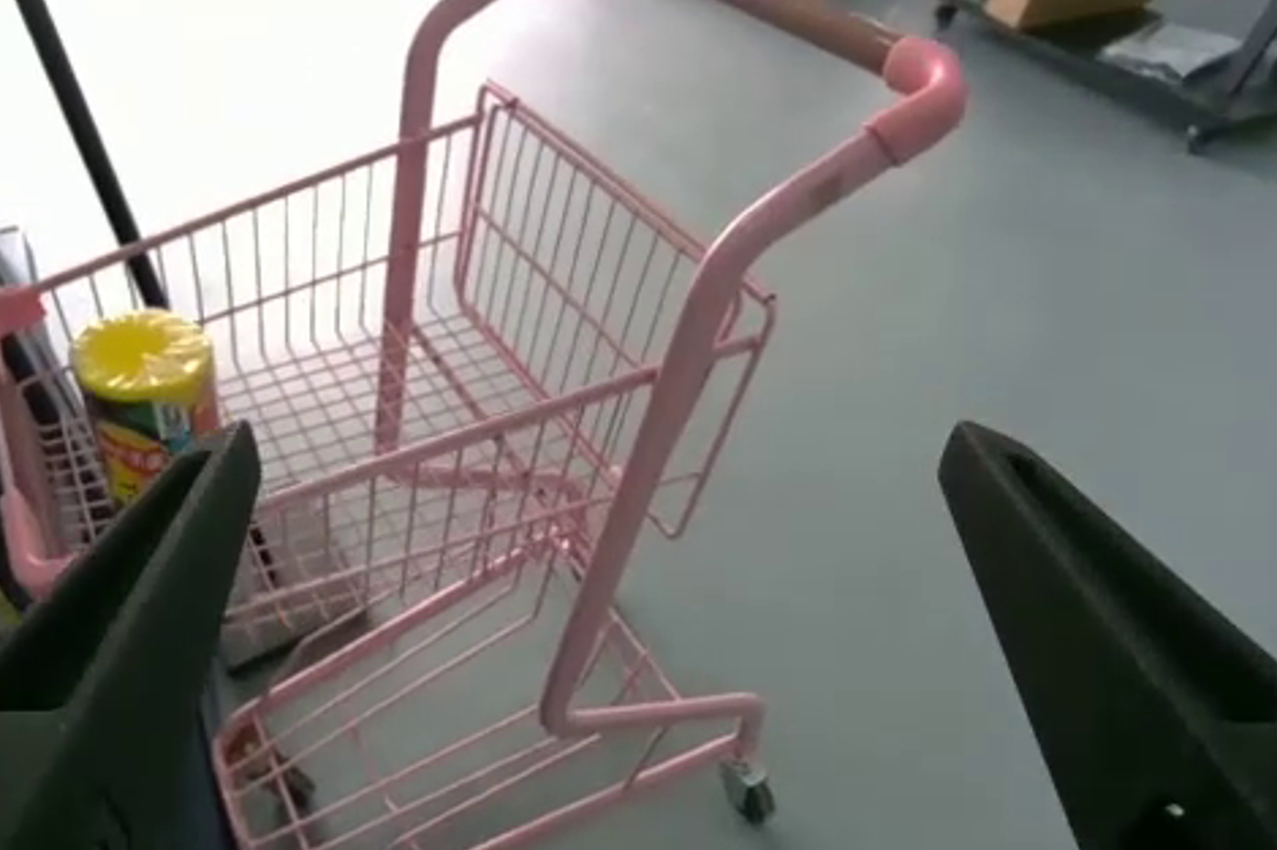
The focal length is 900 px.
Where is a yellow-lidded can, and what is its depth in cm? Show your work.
Pixel: (139, 357)
Edges: (91, 418), (213, 380)
Apparent span = √((213 - 91)² + (418 - 380)²) = 128 px
Real span ≈ 6.4 cm
Distance = focal length · real span / apparent span = 900 · 6.4 / 128 = 45.0 cm
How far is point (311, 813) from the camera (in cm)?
109.5
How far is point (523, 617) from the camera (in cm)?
128.9
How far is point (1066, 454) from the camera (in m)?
1.585
